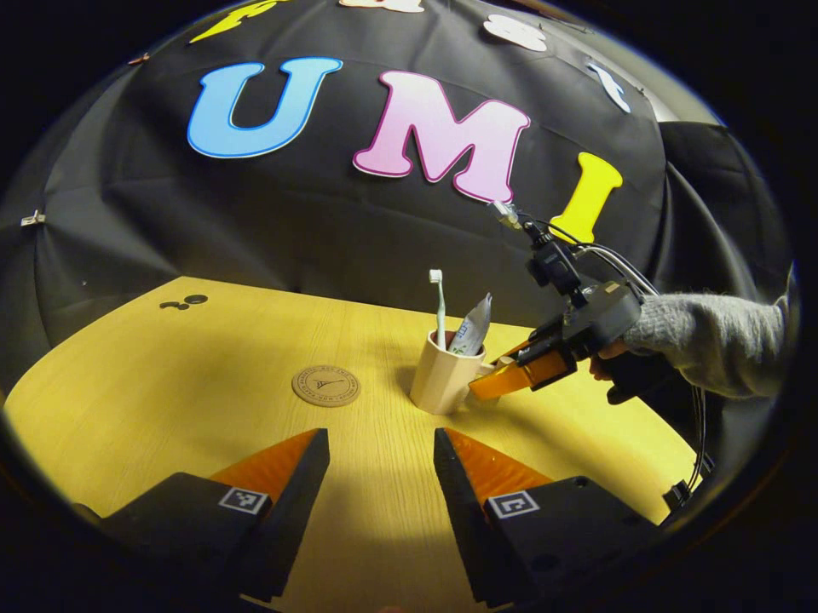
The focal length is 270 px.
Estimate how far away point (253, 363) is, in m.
0.356
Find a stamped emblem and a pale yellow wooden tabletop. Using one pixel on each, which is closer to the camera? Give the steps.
Stamped emblem: at (325, 386), depth ≈ 34.4 cm
Pale yellow wooden tabletop: at (183, 392), depth ≈ 25.5 cm
Comparison: 25.5 < 34.4
Answer: pale yellow wooden tabletop
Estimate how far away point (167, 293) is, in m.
0.481
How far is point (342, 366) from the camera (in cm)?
40.3
